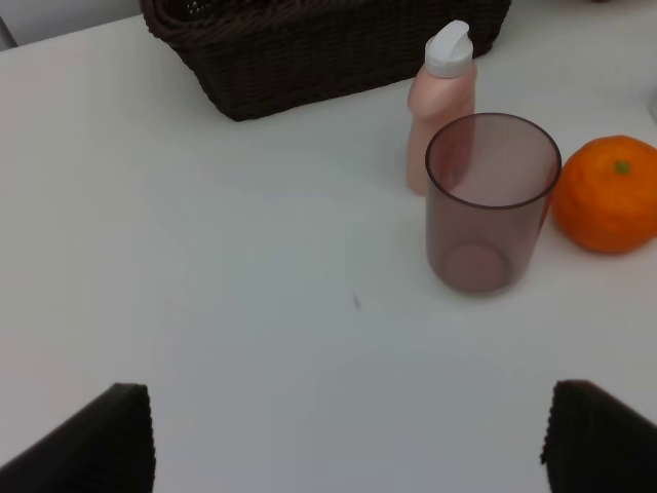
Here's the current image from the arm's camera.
> Which direction, right or left, would a robot push the dark basket at pixel 263,57 to get it to the translucent pinkish-brown cup?
right
> If the orange at pixel 606,192 were picked up and set down at the translucent pinkish-brown cup, which way would it have moved across the image: left or right?
left
> Tell me whether the pink bottle is left or right of the dark basket at pixel 263,57 in the image.
right
> is the translucent pinkish-brown cup too wide for a gripper opening of 6 inches?
No.
